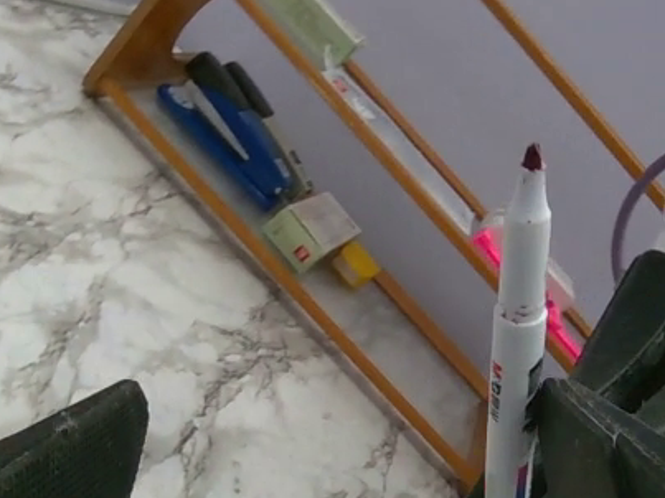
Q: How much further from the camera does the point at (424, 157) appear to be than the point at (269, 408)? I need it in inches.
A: 5.6 in
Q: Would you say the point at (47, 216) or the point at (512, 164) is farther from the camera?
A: the point at (512, 164)
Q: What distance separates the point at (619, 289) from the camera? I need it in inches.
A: 9.2 in
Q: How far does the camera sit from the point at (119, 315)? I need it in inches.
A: 18.4 in
